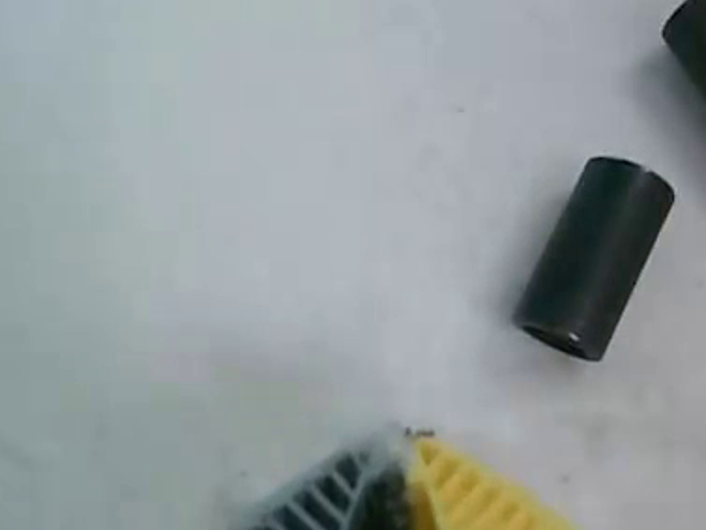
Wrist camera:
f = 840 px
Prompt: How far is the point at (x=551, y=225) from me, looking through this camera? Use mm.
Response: 166 millimeters.

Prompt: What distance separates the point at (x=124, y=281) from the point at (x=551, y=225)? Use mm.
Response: 87 millimeters.

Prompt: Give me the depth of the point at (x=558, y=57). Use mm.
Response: 180 millimeters.

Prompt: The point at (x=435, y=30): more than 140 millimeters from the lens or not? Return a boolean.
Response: True

